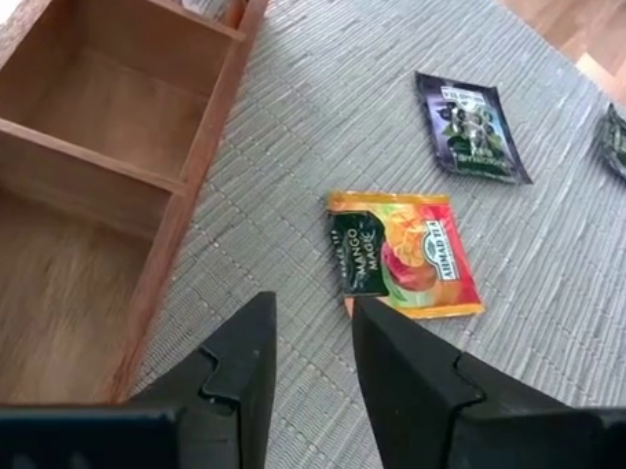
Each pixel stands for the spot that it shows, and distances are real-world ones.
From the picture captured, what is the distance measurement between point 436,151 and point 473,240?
54mm

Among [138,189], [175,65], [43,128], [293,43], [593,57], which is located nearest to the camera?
[138,189]

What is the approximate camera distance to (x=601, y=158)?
0.321 m

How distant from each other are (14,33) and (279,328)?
0.466ft

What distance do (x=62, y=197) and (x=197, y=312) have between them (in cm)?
6.5

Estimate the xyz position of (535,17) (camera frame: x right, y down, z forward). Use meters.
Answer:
(0.185, -0.181, 0.383)

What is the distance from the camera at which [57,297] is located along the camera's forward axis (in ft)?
0.496

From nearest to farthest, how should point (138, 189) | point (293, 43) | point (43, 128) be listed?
point (138, 189) → point (43, 128) → point (293, 43)

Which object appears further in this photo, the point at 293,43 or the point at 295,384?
the point at 293,43

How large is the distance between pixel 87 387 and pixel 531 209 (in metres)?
0.249

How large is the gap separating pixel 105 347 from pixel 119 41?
129 mm

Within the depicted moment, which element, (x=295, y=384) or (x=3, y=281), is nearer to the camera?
(x=3, y=281)

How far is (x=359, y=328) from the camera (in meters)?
0.099

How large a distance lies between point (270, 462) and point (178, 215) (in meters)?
0.095

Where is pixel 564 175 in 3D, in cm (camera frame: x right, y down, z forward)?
(16.1, -3.8, 29.7)

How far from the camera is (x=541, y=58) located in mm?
351

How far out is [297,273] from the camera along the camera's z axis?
19.5 cm

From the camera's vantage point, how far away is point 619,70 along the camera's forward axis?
394mm

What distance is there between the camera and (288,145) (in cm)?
22.2

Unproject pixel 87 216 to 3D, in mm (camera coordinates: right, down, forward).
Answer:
(-85, -7, 161)

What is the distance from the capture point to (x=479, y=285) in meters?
0.231

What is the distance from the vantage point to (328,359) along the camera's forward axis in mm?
184
